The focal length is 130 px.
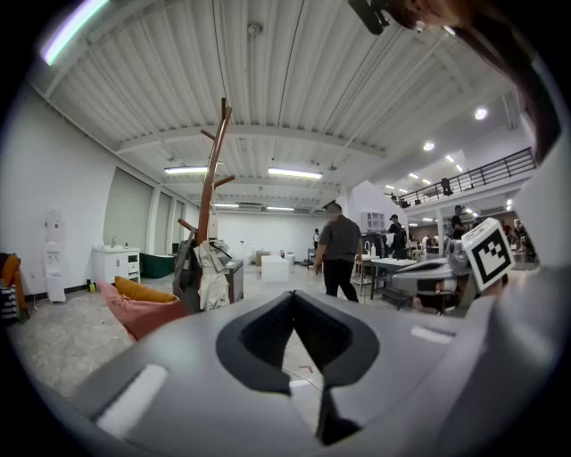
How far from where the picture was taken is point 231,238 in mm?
5057

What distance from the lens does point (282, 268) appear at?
3.575m

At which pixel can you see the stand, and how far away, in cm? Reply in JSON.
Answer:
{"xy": [211, 178], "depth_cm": 41.4}

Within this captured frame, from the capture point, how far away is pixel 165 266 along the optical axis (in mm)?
2698

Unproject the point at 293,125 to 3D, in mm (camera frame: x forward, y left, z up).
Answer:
(1769, -87, 1544)

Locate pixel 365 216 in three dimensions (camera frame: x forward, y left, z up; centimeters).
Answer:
(422.2, -266.5, 34.4)

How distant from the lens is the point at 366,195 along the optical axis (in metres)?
4.264

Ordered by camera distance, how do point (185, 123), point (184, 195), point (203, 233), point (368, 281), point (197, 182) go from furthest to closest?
point (184, 195) > point (197, 182) > point (368, 281) > point (185, 123) > point (203, 233)

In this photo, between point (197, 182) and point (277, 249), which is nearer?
point (197, 182)

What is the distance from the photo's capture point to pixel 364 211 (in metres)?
4.210

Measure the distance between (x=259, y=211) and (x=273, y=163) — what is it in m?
2.447

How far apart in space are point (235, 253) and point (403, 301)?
17.257 feet

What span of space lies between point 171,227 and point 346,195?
553.4 centimetres

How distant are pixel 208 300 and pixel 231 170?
3.455 meters

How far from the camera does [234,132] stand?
1670 mm

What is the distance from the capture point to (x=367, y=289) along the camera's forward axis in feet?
8.175

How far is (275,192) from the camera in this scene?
4.434 m

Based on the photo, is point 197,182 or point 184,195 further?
point 184,195
